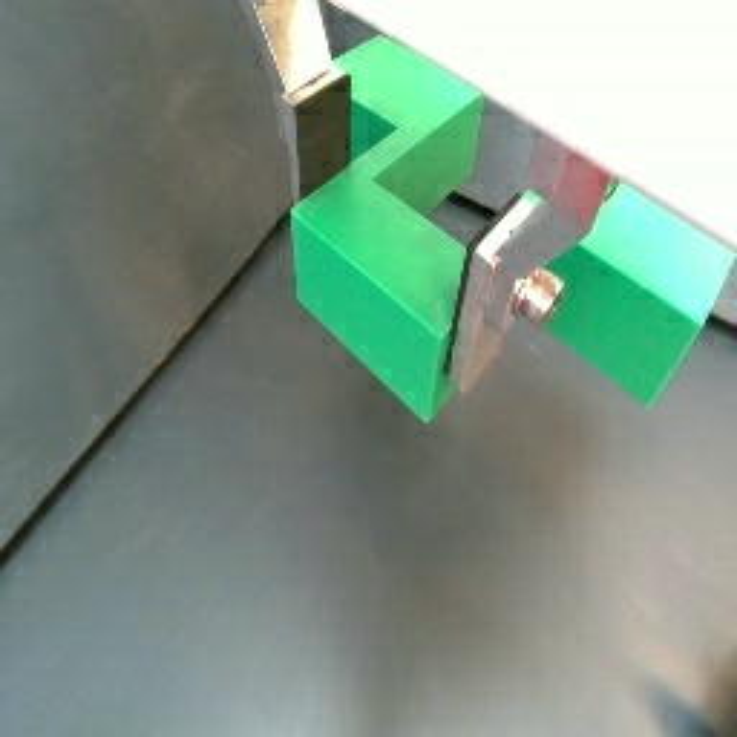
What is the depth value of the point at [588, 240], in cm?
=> 14.9 centimetres, roughly.
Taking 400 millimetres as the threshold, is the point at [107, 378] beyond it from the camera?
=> No.
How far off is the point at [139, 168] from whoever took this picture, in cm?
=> I'd say 24.2 centimetres.
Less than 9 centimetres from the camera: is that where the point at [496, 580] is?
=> No.
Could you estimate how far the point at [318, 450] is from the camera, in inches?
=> It's 9.0 inches away.
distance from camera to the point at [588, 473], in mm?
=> Somewhere near 222 millimetres.
